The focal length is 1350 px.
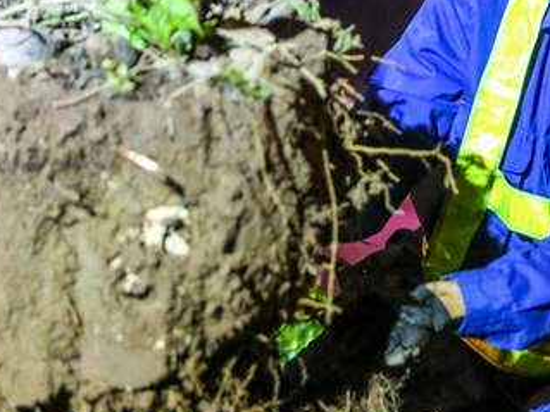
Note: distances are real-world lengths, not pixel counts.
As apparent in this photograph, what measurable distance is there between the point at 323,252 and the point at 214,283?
345mm

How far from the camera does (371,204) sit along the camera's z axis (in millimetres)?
2897

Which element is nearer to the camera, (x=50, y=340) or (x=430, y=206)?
(x=50, y=340)

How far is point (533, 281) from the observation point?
8.95 feet

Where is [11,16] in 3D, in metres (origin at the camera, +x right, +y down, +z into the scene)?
(-0.47, -0.34, 2.46)

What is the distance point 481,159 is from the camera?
3.09 m

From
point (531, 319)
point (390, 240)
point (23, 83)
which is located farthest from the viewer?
point (390, 240)

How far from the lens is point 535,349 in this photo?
300 centimetres

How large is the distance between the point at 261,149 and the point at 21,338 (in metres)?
0.53

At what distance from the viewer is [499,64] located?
3116 mm

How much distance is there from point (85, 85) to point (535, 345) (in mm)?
1140

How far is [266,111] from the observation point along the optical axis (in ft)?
7.73

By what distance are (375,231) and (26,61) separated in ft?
3.16

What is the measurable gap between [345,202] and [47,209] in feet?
2.00

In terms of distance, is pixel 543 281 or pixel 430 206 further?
pixel 430 206

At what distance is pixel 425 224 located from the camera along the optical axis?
3.28m

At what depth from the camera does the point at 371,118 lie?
9.45ft

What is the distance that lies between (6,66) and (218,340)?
0.60m

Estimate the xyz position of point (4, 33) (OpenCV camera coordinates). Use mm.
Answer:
(-478, -305, 2414)

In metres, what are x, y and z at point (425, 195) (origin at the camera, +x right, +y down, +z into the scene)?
(0.36, -0.02, 3.23)

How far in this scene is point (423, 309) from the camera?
8.72ft

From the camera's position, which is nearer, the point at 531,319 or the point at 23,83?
the point at 23,83

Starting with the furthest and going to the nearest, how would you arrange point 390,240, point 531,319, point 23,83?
point 390,240
point 531,319
point 23,83
